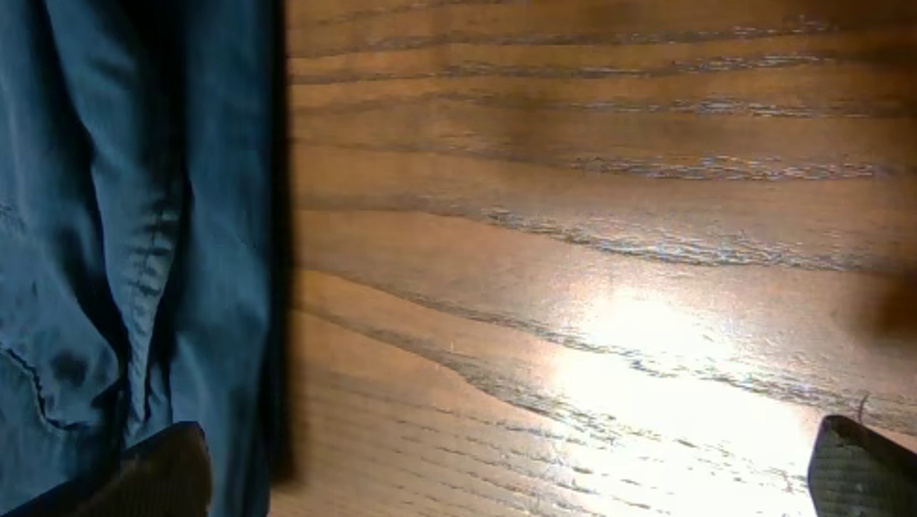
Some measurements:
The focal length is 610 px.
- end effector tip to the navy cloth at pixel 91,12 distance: 17 cm.
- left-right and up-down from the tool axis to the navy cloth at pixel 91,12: 11 cm left, 6 cm up.
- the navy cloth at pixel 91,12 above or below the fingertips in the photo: Above.
